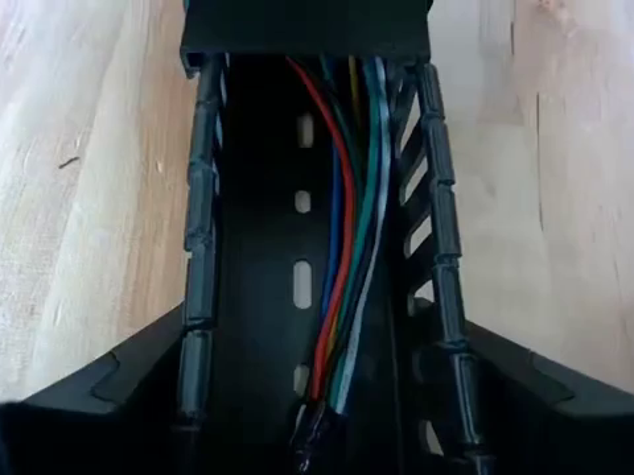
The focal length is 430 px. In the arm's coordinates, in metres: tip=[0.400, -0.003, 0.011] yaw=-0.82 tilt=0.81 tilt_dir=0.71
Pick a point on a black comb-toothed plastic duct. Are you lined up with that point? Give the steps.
Black comb-toothed plastic duct: at (303, 285)
Spot straight below the gripper: (307, 315)
Error right in the picture ~ -0.001 m
Error up in the picture ~ 0.008 m
Picture right, in the arm's axes = (cos(yaw), sin(yaw)) = (cos(-0.82), sin(-0.82)) = (0.682, -0.731)
Picture up, in the arm's axes = (-sin(yaw), cos(yaw)) = (0.731, 0.682)
Move = error right * picture right + error up * picture up = -0.001 * (0.682, -0.731) + 0.008 * (0.731, 0.682) = (0.005, 0.006) m
Target = tip + move = (0.400, -0.003) + (0.005, 0.006) = (0.405, 0.003) m
Distance to move = sqrt(0.005**2 + 0.006**2) = 0.008 m
Lined up (within 0.02 m)? 0.008 < 0.02, so yes
